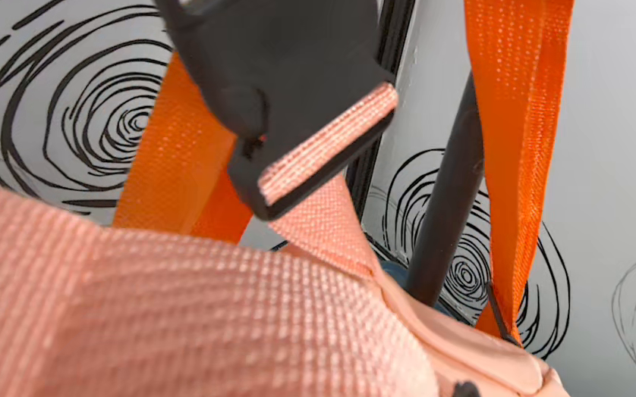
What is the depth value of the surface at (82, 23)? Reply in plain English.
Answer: The camera is separated from the surface at (82, 23) by 0.433 metres.
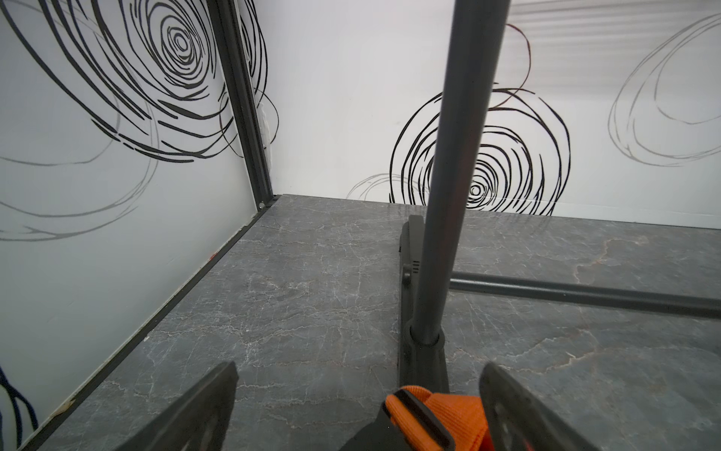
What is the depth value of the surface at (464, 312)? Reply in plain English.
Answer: The camera is separated from the surface at (464, 312) by 0.274 metres.
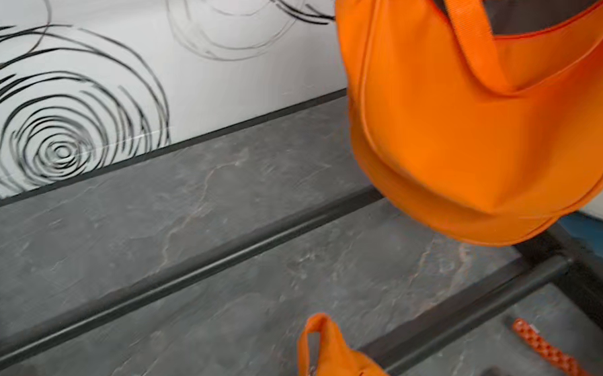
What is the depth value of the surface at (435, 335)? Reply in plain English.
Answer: The camera is separated from the surface at (435, 335) by 0.424 metres.
